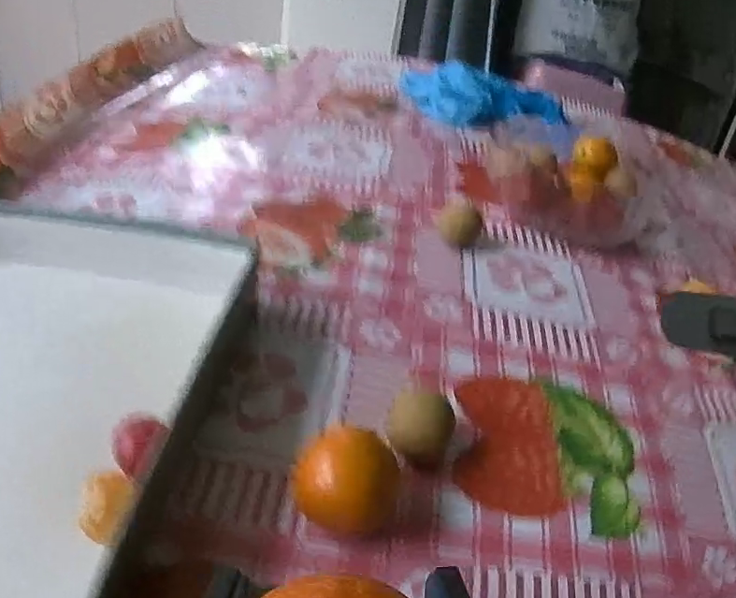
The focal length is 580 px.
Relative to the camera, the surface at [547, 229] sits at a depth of 15 in.
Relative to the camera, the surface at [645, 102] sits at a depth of 66 in.
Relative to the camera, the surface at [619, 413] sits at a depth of 10 in.
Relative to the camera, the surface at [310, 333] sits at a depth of 10 in.
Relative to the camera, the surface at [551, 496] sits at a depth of 8 in.
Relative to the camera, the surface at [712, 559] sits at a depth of 8 in.
